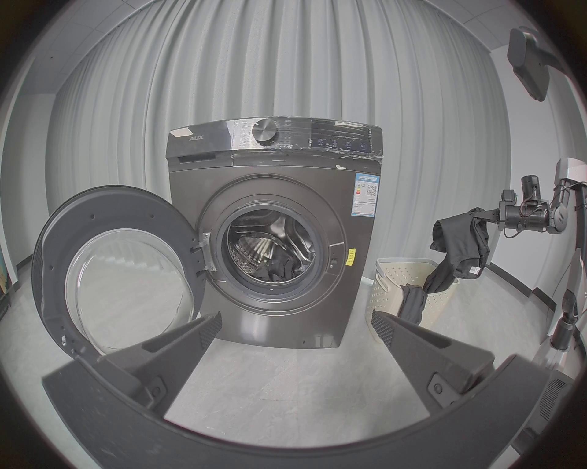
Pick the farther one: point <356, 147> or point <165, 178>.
point <165, 178>

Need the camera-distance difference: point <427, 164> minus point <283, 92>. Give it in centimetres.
11.8

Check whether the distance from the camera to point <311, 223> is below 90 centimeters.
Yes.

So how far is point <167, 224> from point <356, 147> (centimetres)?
48.5

